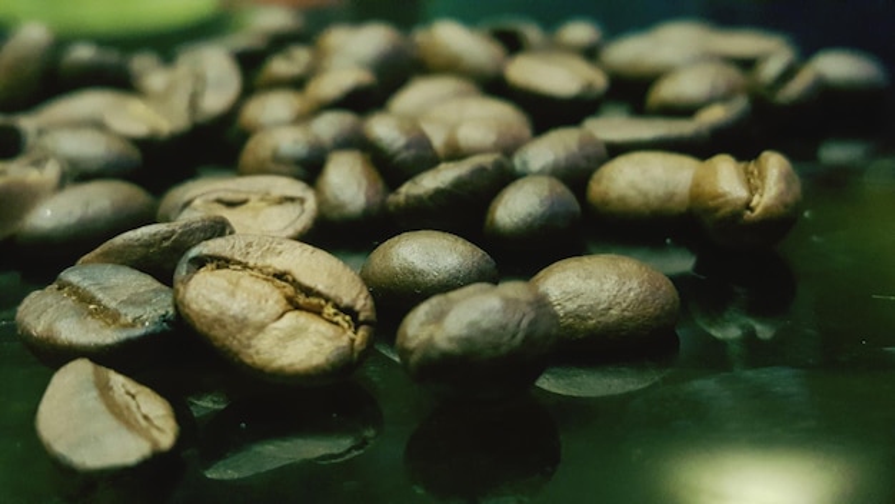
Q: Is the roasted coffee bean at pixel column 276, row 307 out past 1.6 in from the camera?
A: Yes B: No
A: A
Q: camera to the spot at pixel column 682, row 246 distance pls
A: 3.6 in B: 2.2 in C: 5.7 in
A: A
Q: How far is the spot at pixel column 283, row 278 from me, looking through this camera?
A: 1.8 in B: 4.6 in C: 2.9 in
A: C
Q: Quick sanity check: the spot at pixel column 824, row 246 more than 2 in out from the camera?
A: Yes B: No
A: A
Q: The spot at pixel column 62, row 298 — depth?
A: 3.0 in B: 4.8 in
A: A
